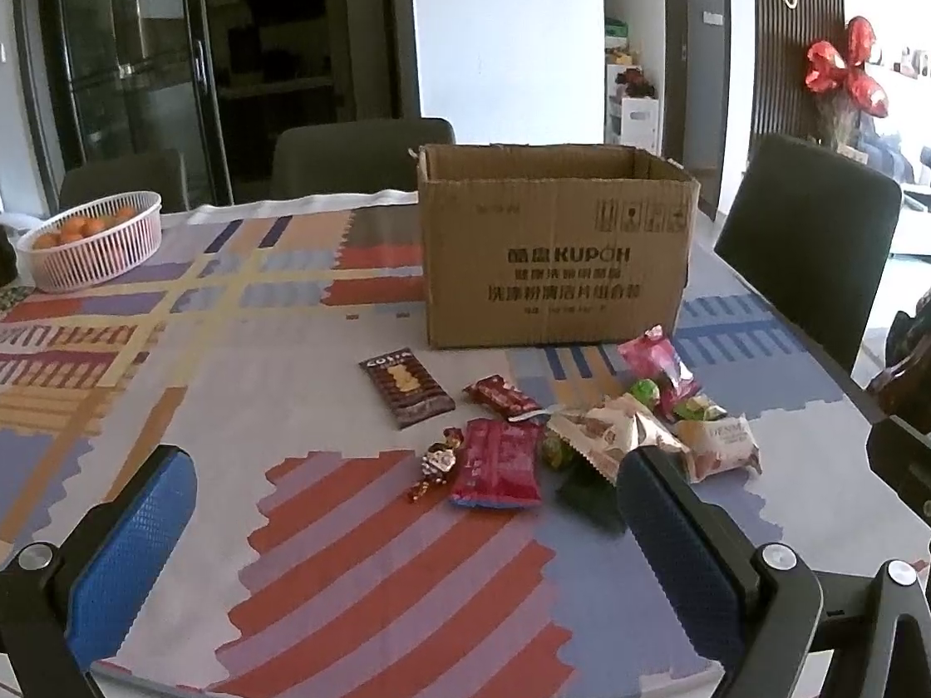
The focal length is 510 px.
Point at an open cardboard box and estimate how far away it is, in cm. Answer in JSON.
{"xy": [559, 255], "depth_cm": 39.7}
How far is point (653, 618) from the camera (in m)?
0.211
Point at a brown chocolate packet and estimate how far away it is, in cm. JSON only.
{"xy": [406, 388], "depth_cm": 39.5}
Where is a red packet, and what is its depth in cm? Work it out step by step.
Position in the image: (496, 463)
Edges: (461, 462), (536, 465)
Span in the image = sqrt((536 - 461)^2 + (465 - 462)^2) = 75 px
True span ≈ 4.8 cm
Depth = focal length * true span / span in the image = 510 * 4.8 / 75 = 32.6 cm
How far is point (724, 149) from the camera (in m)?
2.456
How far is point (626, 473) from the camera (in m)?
0.101
